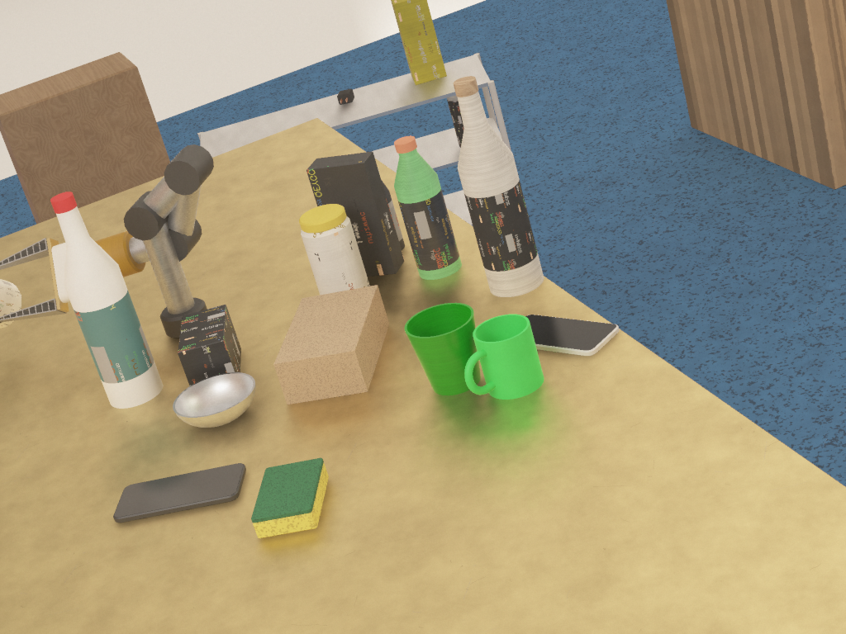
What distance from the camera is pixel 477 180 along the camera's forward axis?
7.168 feet

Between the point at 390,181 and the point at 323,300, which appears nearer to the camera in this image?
the point at 323,300

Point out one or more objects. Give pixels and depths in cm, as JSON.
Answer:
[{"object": "bottle", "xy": [495, 201], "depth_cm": 219.5}, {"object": "cup", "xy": [444, 345], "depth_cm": 201.0}]

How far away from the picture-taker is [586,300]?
14.006 feet

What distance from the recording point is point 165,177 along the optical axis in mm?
2292

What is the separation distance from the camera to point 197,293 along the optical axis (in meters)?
2.551

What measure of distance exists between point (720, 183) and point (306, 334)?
2.752 meters

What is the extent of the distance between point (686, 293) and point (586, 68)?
1.911 metres

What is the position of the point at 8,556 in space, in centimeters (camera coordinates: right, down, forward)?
(-49.3, 28.5, 198.0)

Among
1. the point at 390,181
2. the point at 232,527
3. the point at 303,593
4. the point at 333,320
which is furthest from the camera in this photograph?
the point at 390,181

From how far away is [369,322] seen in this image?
2182 mm

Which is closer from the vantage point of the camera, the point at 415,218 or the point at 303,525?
the point at 303,525

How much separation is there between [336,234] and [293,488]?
1.686 ft

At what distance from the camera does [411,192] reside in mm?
2313

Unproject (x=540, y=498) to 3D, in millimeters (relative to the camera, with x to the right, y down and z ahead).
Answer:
(127, 196, 1797)

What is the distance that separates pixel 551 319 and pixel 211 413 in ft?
1.506

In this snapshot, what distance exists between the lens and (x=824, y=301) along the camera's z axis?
3940 mm

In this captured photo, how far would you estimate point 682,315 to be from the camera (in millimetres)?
4061
